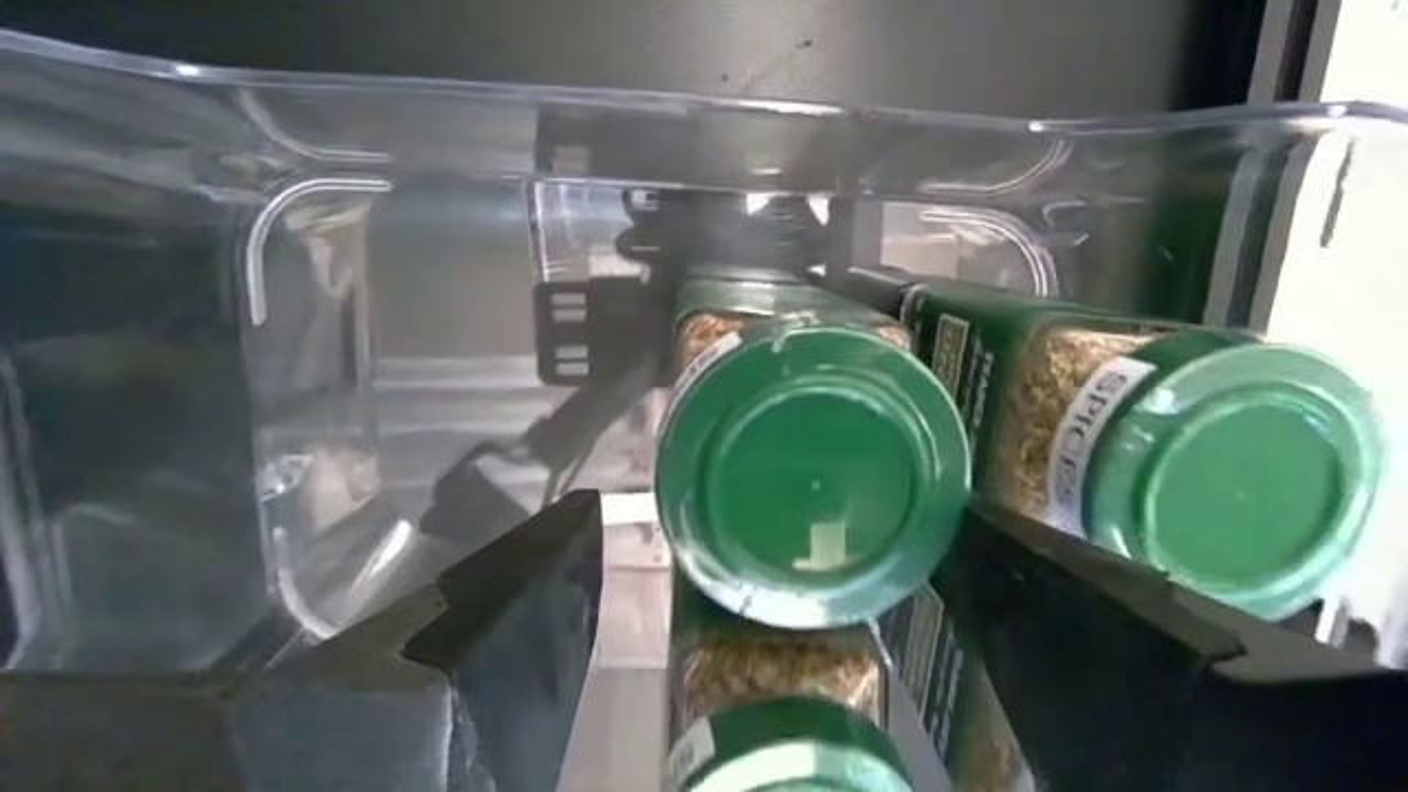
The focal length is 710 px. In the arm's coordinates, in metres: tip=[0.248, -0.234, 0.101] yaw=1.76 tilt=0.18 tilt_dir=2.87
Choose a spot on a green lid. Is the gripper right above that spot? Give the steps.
Green lid: at (815, 443)
Where the gripper would land: (782, 521)
Offset right in the image ~ 0.002 m
Offset up in the image ~ 0.016 m
Image right, in the arm's axes = (cos(yaw), sin(yaw)) = (cos(1.76), sin(1.76)) = (-0.188, 0.982)
Image up, in the arm's axes = (-sin(yaw), cos(yaw)) = (-0.982, -0.188)
Move = offset right * image right + offset up * image up = 0.002 * (-0.188, 0.982) + 0.016 * (-0.982, -0.188) = (-0.016, -0.001) m
New position = tip + move = (0.248, -0.234) + (-0.016, -0.001) = (0.232, -0.235) m
Length of the move = sqrt((-0.016)**2 + (-0.001)**2) = 0.016 m
Lined up (within 0.02 m)? 0.016 < 0.02, so yes
